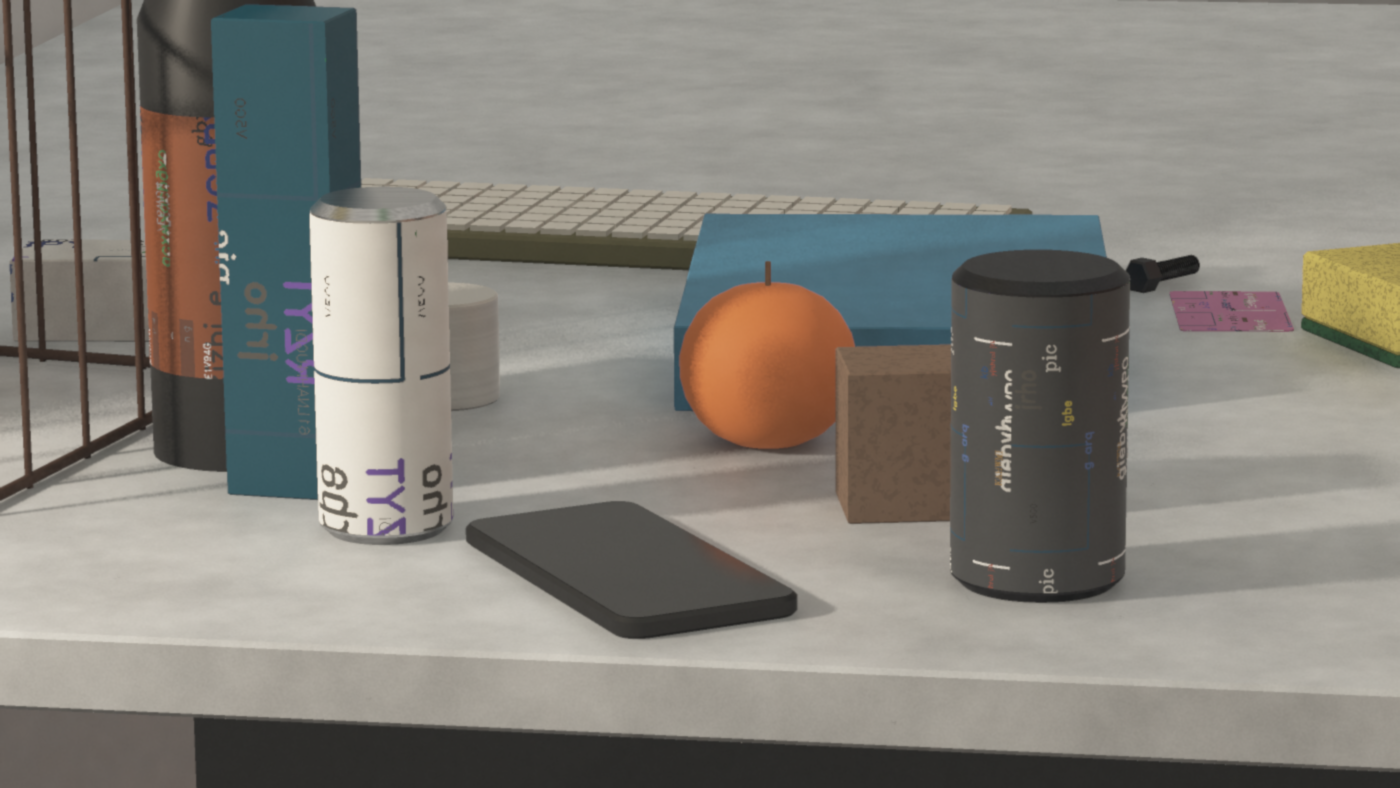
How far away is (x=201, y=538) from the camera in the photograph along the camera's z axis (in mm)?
1668

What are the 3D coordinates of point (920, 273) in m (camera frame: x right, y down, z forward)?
(0.102, -0.056, 1.957)

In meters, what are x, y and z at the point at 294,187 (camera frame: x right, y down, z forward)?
(-0.162, -0.083, 1.692)

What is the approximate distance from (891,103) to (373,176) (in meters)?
0.381

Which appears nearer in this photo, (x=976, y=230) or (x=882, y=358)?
(x=882, y=358)

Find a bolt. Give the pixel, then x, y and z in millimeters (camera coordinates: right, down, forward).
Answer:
(1159, 271), at (227, -61, 2091)

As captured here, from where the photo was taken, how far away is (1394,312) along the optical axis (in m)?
1.926

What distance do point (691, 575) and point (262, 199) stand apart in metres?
0.253

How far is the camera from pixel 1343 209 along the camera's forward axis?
2.292 metres

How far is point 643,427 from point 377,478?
216mm

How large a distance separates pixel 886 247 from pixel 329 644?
558mm

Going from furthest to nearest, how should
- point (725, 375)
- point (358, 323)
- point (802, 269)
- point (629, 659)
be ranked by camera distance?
1. point (802, 269)
2. point (725, 375)
3. point (358, 323)
4. point (629, 659)

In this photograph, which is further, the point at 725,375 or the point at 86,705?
the point at 725,375

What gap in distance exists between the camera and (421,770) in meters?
4.091

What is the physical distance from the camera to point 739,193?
2349 millimetres

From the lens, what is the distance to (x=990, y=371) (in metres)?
1.554

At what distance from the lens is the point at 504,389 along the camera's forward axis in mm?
1905

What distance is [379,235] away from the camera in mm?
1623

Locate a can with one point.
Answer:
[1039, 424]
